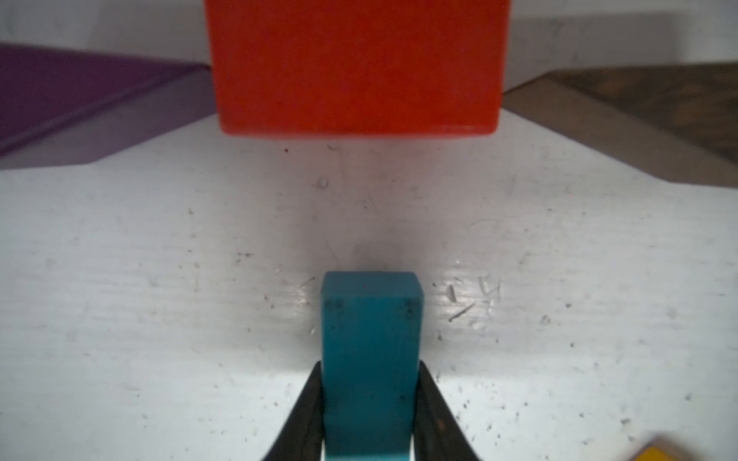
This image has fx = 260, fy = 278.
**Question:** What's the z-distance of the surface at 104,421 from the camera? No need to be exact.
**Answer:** ~11 centimetres

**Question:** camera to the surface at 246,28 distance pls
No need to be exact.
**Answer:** ~5 centimetres

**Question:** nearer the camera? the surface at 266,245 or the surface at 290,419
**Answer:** the surface at 290,419

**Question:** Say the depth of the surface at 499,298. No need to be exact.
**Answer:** ~10 centimetres

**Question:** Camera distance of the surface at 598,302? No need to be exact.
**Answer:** ~9 centimetres

